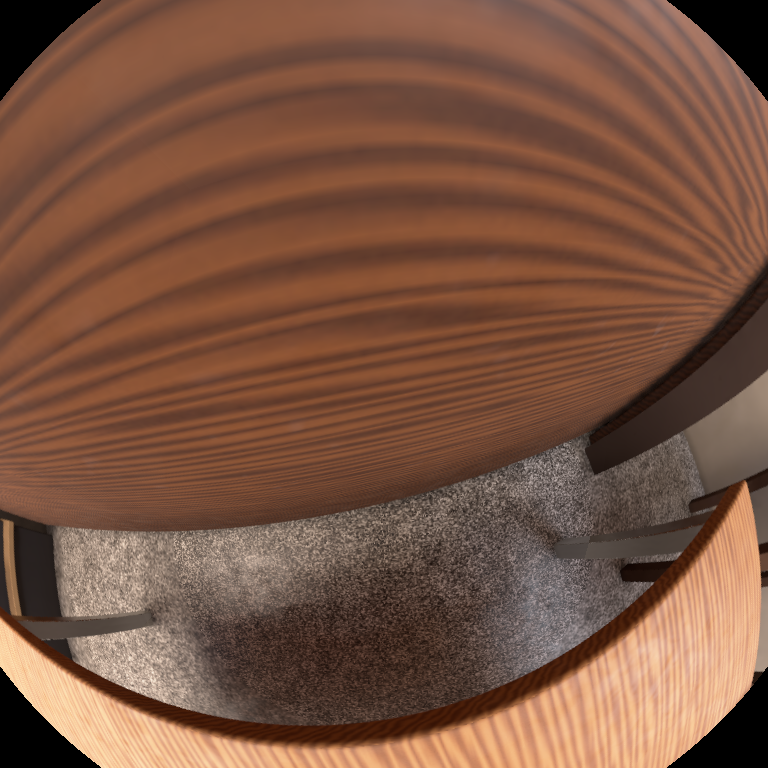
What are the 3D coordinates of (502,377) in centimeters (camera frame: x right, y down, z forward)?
(10.9, -0.6, 25.0)

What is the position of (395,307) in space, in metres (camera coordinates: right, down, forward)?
(0.006, -0.039, 0.141)

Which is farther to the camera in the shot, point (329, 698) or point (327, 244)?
point (329, 698)

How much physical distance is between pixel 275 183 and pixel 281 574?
1027 mm

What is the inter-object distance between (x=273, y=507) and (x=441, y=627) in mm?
677

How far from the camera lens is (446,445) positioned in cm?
41.1

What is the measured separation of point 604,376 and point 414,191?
1.424ft

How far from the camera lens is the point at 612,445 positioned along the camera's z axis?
2.597 feet

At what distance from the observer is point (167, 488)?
0.314 meters

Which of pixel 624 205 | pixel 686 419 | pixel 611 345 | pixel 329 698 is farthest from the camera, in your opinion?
pixel 329 698

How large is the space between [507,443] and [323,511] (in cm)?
54.5

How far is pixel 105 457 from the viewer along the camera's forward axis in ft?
0.638

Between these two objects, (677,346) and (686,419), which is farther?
(686,419)

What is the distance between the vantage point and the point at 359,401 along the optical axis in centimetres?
22.0

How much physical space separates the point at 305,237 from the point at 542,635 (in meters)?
1.226

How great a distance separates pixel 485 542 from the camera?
82.2 cm

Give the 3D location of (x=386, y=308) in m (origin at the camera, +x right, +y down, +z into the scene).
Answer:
(0.001, -0.038, 0.140)

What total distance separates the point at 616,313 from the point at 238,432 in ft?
1.157

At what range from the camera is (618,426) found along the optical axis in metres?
0.797

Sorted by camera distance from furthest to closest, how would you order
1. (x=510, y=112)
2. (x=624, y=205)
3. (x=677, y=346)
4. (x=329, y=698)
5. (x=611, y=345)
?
(x=329, y=698)
(x=677, y=346)
(x=611, y=345)
(x=624, y=205)
(x=510, y=112)

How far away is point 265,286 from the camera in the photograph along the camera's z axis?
0.358 ft

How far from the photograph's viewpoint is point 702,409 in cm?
41.5

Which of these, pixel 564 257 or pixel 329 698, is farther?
pixel 329 698
